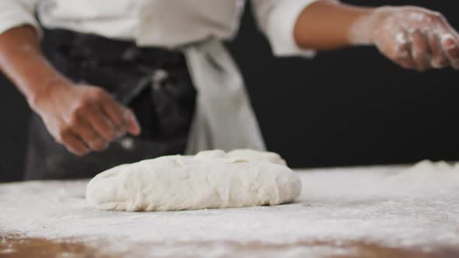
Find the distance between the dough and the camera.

936 mm.

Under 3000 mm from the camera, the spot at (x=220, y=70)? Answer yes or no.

Yes.

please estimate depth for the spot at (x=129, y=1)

1251 mm.

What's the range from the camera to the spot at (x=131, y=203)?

927 mm.

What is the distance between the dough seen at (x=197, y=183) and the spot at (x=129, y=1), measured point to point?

420 mm.

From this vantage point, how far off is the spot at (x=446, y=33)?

1063 mm.

